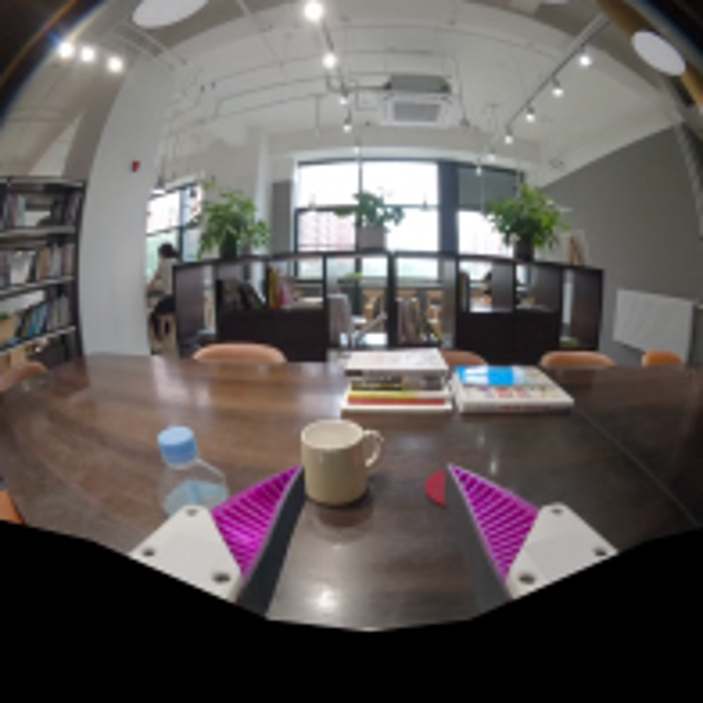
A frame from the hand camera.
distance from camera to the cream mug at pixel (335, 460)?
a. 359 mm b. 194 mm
a
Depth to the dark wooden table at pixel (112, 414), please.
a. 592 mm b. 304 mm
a
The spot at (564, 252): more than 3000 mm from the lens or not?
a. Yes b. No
b
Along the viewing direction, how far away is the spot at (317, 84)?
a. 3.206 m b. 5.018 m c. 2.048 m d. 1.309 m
a
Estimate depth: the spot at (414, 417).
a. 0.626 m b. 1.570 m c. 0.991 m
a
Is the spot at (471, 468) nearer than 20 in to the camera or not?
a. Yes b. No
a
